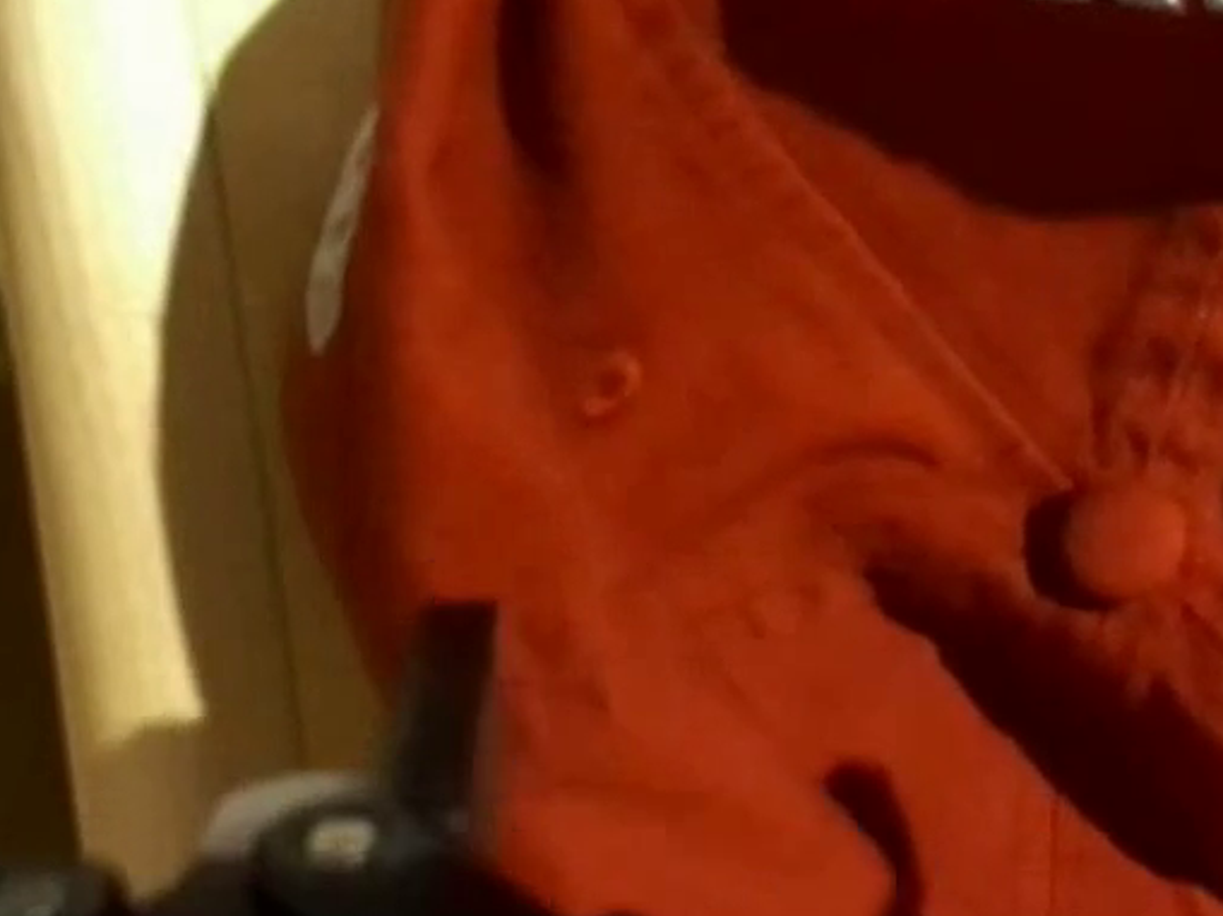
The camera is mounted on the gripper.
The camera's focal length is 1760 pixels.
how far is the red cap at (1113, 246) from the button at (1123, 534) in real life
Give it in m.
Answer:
0.034 m
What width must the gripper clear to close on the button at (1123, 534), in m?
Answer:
0.016 m
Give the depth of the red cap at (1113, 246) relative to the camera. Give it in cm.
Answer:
20.9 cm
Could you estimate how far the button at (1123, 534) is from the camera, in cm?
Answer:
21.0 cm
